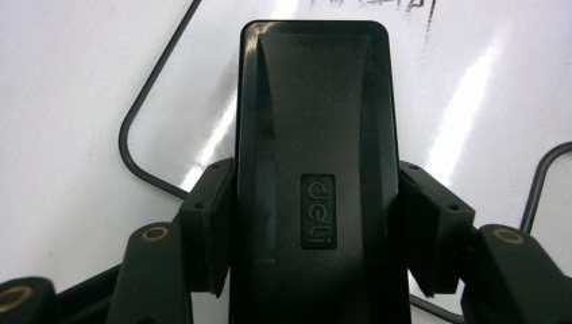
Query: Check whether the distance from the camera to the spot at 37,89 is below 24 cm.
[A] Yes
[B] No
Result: A
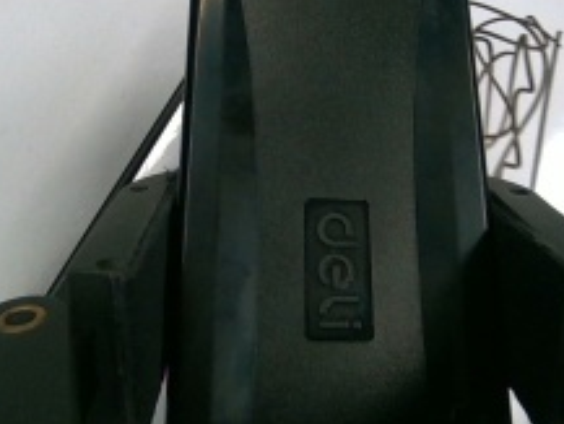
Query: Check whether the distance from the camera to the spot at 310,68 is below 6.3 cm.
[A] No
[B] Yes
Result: A
